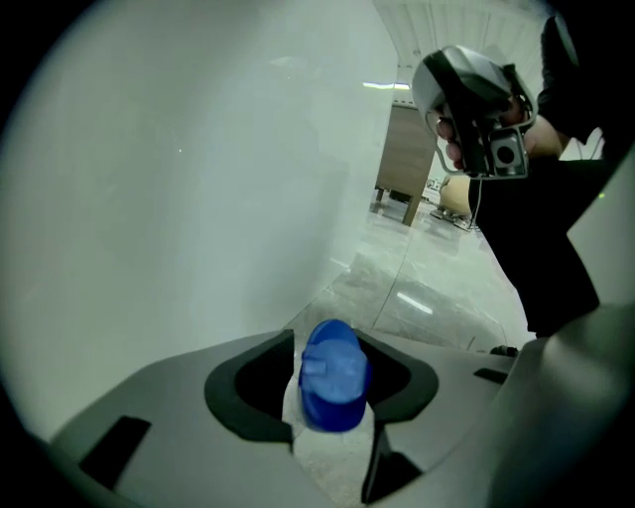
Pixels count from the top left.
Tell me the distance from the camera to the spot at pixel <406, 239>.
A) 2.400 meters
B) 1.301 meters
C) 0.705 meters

C

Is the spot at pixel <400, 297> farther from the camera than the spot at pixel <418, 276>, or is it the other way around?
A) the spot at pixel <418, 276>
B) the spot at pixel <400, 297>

A

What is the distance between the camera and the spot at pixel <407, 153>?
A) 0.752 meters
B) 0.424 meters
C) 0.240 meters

A

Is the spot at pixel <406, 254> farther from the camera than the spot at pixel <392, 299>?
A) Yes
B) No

A

